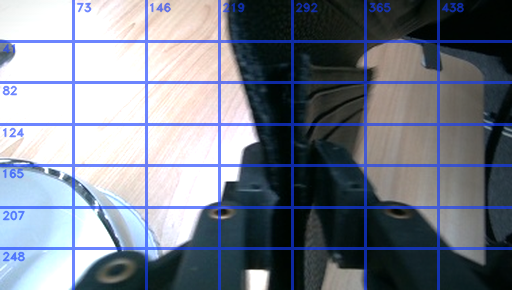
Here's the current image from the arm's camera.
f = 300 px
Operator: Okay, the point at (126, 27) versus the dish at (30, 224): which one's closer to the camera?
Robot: The dish at (30, 224).
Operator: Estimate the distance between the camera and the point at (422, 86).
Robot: 0.336 meters.
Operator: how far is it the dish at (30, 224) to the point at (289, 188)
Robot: 0.190 meters.
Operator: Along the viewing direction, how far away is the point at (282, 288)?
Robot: 0.088 meters.
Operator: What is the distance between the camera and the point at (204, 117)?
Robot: 0.293 meters.
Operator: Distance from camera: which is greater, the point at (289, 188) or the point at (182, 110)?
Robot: The point at (182, 110).
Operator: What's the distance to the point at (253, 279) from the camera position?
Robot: 0.221 meters.
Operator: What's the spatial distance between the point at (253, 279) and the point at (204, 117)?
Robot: 0.156 meters.
